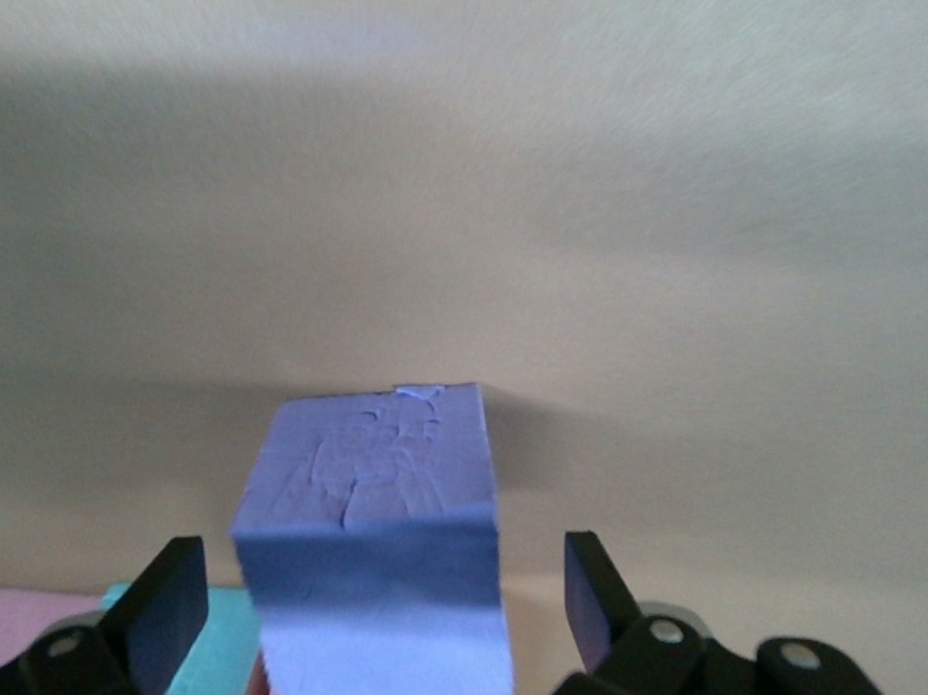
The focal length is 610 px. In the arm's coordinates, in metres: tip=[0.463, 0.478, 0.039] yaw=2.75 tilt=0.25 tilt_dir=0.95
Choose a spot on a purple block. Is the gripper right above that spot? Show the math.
Purple block: pixel (375, 544)
Going straight down, the gripper lands at: (387, 541)
Offset right in the picture ~ -0.001 m
Offset up in the picture ~ 0.017 m
Picture right, in the arm's axes = (cos(yaw), sin(yaw)) = (cos(2.75), sin(2.75)) = (-0.924, 0.382)
Picture up, in the arm's axes = (-sin(yaw), cos(yaw)) = (-0.382, -0.924)
Move = offset right * picture right + offset up * picture up = -0.001 * (-0.924, 0.382) + 0.017 * (-0.382, -0.924) = (-0.006, -0.016) m
New position = tip + move = (0.463, 0.478) + (-0.006, -0.016) = (0.457, 0.462) m
Length of the move = sqrt((-0.006)**2 + (-0.016)**2) = 0.017 m
Lined up (within 0.02 m)? 0.017 < 0.02, so yes
